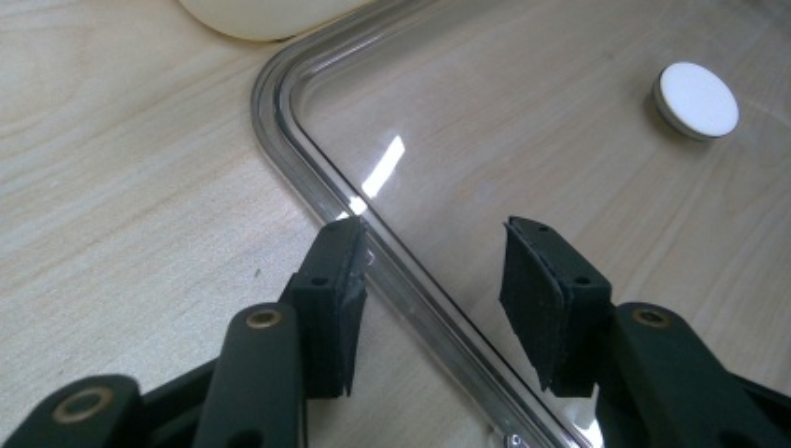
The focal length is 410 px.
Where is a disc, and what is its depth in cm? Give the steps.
Pixel: (696, 98)
Endpoints: (663, 69), (728, 134)
Size in the image = √((728 − 663)² + (134 − 69)²) = 92 px
Real size ≈ 3.8 cm
Depth = focal length × real size ÷ size in the image = 410 × 3.8 ÷ 92 = 16.9 cm
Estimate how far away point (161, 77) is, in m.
0.123
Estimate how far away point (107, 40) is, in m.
0.123
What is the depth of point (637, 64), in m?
0.186
